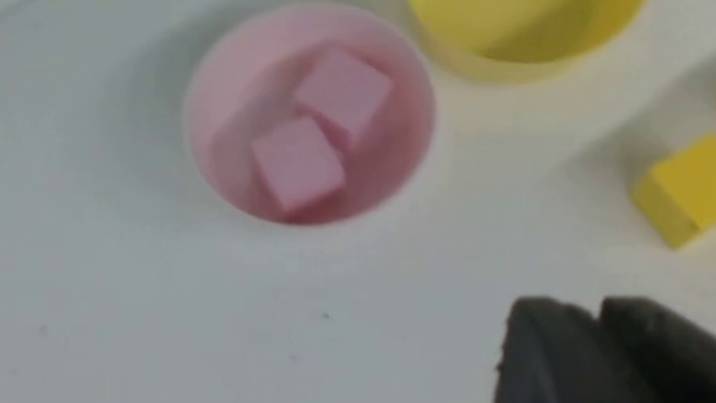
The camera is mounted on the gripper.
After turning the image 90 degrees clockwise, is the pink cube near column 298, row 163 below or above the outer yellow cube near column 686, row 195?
Above
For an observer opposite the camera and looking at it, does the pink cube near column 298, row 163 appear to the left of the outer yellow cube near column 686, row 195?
No
